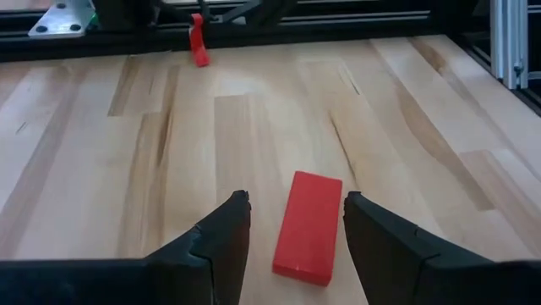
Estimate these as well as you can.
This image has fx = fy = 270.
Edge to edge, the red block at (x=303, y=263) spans 30 mm.
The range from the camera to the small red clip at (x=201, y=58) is 270 mm.
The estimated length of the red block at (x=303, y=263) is 62 mm.
